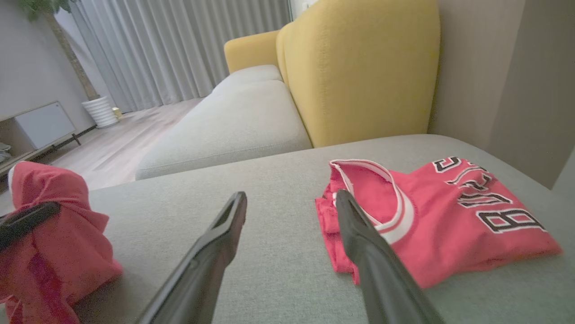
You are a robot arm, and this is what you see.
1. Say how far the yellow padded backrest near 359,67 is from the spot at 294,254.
0.453 m
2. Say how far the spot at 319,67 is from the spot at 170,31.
3.698 m
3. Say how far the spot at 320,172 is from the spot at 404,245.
0.208 m
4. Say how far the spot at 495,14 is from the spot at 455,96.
0.173 m
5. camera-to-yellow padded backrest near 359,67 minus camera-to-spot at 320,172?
0.117 m
